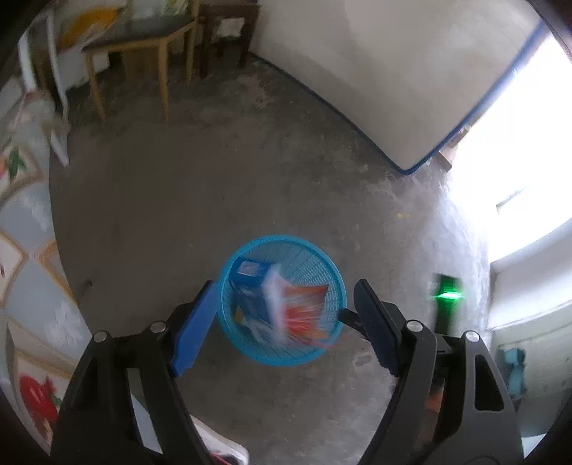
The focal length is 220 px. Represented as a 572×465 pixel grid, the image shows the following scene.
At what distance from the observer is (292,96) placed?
103.8cm

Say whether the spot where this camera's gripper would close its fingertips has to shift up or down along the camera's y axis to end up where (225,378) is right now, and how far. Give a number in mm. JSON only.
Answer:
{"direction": "down", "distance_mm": 358}

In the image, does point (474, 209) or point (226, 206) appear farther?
point (474, 209)

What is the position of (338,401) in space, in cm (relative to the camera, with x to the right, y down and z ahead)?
(15.6, 52.8, 49.9)

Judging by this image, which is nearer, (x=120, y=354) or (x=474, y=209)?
(x=120, y=354)

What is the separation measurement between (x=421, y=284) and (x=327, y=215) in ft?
1.636

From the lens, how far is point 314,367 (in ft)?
1.745

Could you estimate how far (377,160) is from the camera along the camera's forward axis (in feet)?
3.278

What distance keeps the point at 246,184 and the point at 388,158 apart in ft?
2.521

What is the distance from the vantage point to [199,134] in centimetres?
75.3

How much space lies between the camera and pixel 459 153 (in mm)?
1523

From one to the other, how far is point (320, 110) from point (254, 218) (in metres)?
0.758

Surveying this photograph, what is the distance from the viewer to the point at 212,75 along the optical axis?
0.951m

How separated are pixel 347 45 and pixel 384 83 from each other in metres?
0.270

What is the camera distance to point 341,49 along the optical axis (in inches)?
31.87

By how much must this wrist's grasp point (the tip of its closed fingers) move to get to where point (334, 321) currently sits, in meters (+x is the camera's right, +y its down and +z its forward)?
(0.095, 0.153, 0.274)

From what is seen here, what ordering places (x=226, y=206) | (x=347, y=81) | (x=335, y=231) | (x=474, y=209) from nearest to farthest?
(x=226, y=206), (x=335, y=231), (x=347, y=81), (x=474, y=209)

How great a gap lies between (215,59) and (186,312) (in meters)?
1.508

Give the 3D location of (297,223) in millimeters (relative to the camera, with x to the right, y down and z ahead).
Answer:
(33, -14, 710)

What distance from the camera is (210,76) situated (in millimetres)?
946

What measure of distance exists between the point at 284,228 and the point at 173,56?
50.43 inches

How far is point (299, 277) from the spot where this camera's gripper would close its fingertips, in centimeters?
34.8

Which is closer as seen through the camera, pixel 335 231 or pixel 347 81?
pixel 335 231

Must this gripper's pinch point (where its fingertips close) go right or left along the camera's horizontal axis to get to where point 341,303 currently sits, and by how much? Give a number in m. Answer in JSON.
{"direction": "right", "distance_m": 0.108}

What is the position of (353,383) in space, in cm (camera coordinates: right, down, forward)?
(20.6, 48.6, 53.3)

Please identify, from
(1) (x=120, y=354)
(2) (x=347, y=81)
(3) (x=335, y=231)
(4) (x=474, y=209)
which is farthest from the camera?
(4) (x=474, y=209)

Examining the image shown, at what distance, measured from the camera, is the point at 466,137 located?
1415mm
